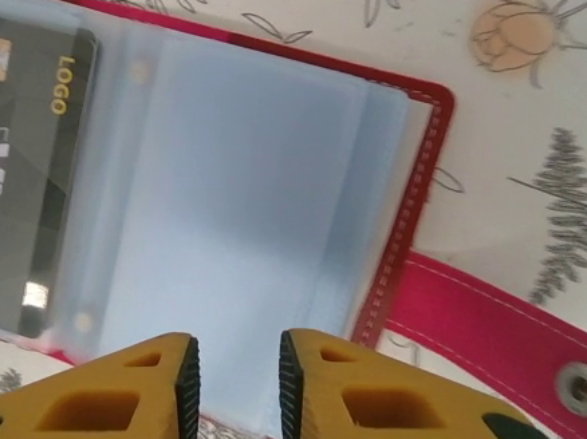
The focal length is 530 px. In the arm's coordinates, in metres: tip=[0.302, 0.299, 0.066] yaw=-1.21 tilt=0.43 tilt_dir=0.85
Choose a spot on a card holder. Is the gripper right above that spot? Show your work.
Card holder: at (249, 181)
Where the gripper would land: (279, 276)
Error right in the picture ≈ -0.007 m
Error up in the picture ≈ 0.026 m
Picture right, in the arm's axes = (cos(yaw), sin(yaw)) = (cos(-1.21), sin(-1.21)) = (0.353, -0.936)
Picture up, in the arm's axes = (-sin(yaw), cos(yaw)) = (0.936, 0.353)
Move = error right · picture right + error up · picture up = -0.007 · (0.353, -0.936) + 0.026 · (0.936, 0.353) = (0.022, 0.016) m
Target = tip + move = (0.302, 0.299) + (0.022, 0.016) = (0.324, 0.315) m
Distance to move = √(0.022² + 0.016²) = 0.027 m
Lined up (within 0.02 m)? 0.027 ≥ 0.02, so no
